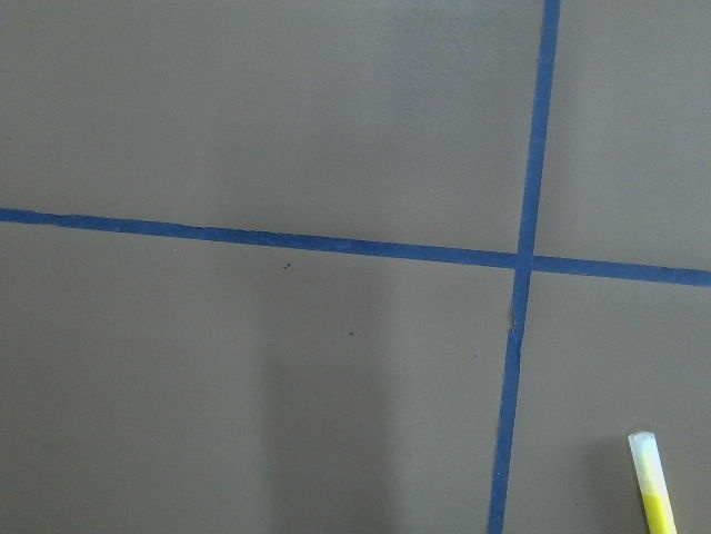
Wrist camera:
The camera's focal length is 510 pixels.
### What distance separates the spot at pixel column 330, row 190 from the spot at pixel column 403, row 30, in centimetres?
11.7 centimetres

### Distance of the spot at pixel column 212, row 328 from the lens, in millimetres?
368 millimetres

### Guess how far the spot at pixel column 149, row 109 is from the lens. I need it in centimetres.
36.8 centimetres

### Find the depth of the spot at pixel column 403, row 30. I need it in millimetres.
344 millimetres

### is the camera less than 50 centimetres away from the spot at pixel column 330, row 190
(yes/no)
Yes

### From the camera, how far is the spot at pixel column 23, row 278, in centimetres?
38.5 centimetres

